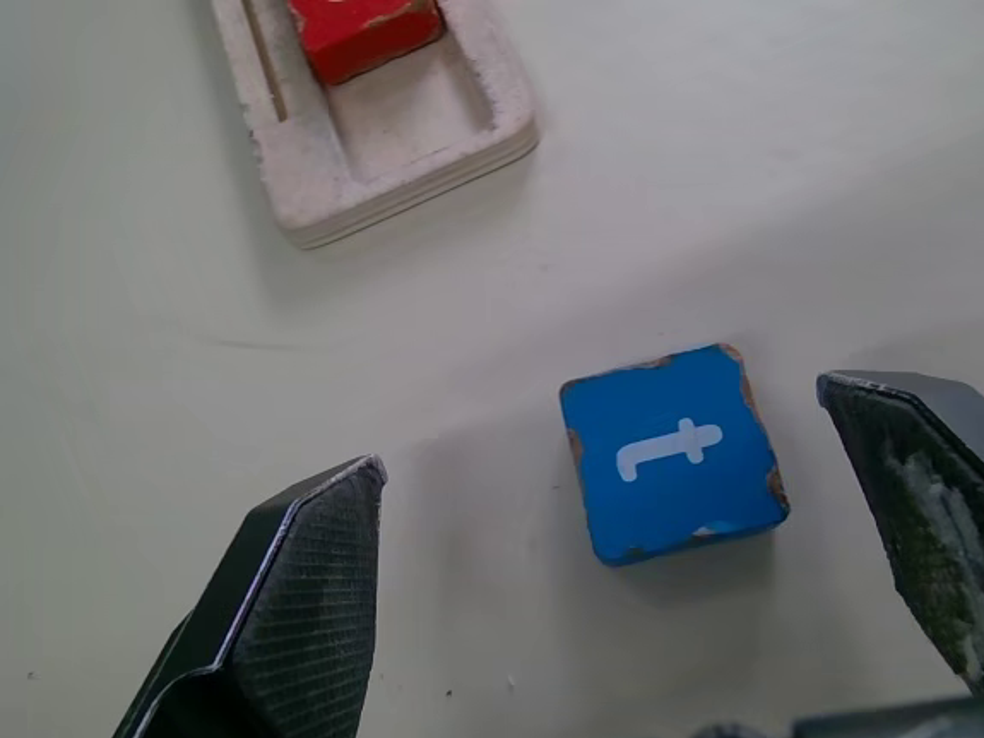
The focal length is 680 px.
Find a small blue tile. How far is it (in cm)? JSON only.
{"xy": [675, 461], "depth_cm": 10.1}
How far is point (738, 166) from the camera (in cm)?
13.2
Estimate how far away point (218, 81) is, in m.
0.161
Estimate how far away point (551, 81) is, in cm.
14.5
